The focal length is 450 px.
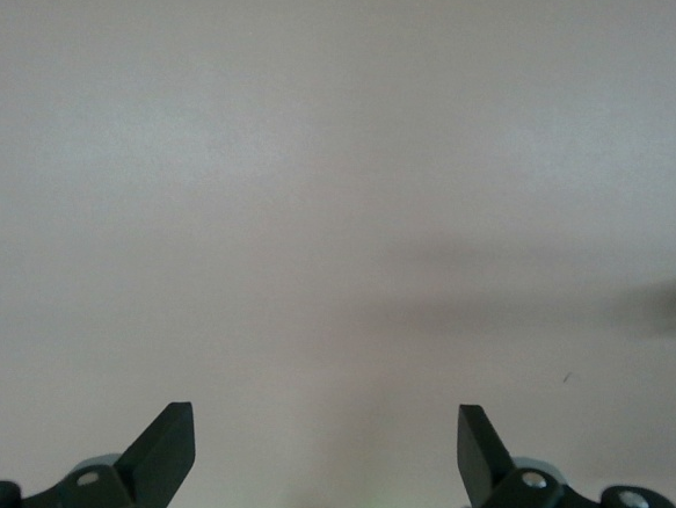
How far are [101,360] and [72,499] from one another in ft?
2.089

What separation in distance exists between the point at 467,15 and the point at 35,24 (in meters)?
0.562

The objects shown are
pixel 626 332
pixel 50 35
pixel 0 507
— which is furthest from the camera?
pixel 626 332

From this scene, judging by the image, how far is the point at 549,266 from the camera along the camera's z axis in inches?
25.69

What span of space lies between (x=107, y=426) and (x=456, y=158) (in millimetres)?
645

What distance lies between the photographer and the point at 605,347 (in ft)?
2.211

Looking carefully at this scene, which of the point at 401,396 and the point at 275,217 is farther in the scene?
the point at 401,396

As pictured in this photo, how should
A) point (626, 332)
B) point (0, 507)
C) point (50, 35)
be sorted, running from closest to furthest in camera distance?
point (0, 507)
point (50, 35)
point (626, 332)

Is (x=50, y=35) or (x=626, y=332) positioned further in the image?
(x=626, y=332)

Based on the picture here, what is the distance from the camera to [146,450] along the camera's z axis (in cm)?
11.9

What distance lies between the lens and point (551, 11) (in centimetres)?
60.0

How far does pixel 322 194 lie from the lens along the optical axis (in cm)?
63.1

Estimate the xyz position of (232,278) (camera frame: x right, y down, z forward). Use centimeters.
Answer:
(-15.0, 3.6, 64.6)

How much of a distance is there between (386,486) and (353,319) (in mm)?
281

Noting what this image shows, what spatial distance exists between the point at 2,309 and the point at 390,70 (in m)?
0.635

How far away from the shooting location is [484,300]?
65.8 centimetres

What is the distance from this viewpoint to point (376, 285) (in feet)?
2.139

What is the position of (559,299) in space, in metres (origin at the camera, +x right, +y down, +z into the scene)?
(0.333, 0.069, 0.661)

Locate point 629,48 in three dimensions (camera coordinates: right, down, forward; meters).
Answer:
(0.404, -0.286, 0.609)

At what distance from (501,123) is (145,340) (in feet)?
1.949

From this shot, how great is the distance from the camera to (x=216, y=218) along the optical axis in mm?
632

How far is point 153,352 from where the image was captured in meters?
0.659

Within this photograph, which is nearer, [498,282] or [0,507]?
[0,507]
